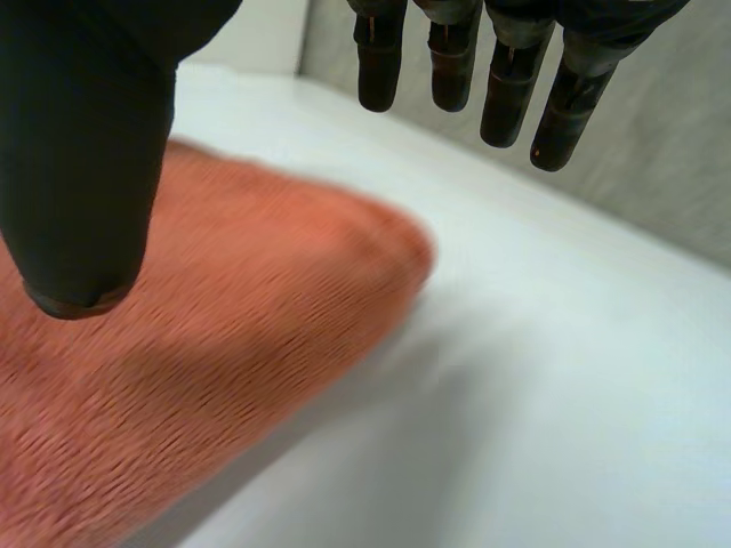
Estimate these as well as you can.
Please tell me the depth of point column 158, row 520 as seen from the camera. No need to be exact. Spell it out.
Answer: thirteen centimetres
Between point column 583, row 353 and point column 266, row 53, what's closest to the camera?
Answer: point column 583, row 353
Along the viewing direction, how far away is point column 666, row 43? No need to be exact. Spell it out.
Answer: forty-nine centimetres
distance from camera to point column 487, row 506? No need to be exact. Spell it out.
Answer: sixteen centimetres
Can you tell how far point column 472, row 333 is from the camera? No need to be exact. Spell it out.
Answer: twenty-four centimetres
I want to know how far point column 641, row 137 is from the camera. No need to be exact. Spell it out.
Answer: fifty-three centimetres
